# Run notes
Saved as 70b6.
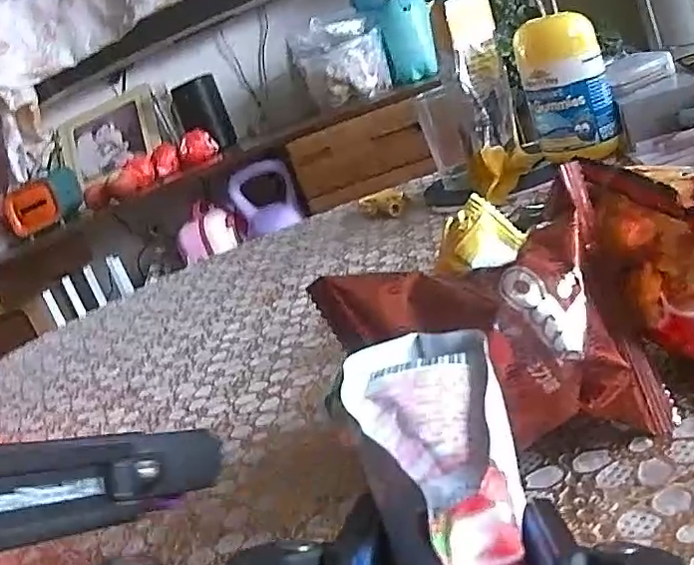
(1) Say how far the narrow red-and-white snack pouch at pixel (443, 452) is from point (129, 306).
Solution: 58.2 centimetres.
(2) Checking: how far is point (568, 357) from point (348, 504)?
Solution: 9.5 centimetres.
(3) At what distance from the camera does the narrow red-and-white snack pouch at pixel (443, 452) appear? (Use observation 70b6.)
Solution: 11.7 centimetres.
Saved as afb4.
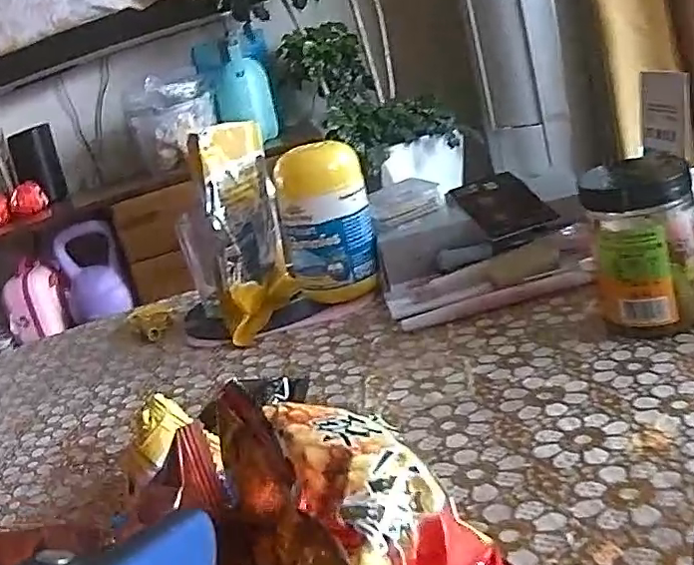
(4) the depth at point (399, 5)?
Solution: 169.2 centimetres.
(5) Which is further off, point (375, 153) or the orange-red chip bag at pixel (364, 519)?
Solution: Point (375, 153).
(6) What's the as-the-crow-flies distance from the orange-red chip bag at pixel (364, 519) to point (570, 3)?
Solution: 151.3 centimetres.
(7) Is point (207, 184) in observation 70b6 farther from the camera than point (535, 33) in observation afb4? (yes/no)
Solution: Yes.
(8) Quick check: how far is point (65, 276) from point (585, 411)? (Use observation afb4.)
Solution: 157.2 centimetres.
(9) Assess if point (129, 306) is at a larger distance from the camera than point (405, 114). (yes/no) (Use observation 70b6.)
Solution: No.
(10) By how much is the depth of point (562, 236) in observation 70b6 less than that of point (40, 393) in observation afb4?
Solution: 31.7 centimetres.
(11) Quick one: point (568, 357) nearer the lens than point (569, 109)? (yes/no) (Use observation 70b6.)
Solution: Yes.
